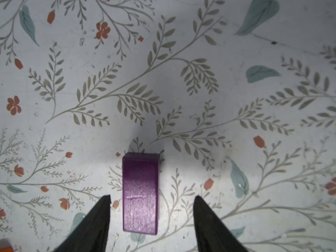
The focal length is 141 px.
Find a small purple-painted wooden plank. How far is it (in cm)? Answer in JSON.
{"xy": [140, 191], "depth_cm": 10.9}
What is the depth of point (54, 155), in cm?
13.4
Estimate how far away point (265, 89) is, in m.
0.105
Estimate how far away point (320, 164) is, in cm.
10.5
